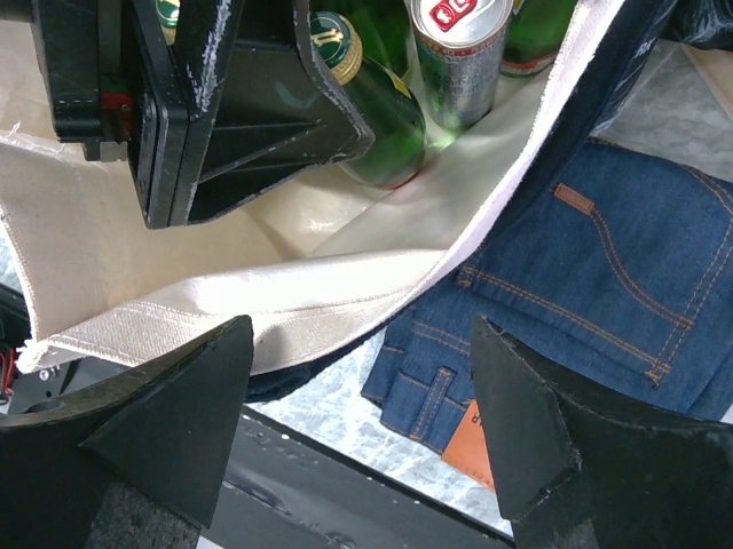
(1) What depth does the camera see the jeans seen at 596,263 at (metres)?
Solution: 0.313
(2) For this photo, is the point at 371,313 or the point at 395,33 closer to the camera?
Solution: point at 371,313
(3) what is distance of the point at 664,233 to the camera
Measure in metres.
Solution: 0.304
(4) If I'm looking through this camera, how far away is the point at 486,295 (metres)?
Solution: 0.324
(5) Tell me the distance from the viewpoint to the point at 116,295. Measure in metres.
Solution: 0.173
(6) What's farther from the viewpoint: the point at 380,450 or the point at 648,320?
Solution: point at 380,450
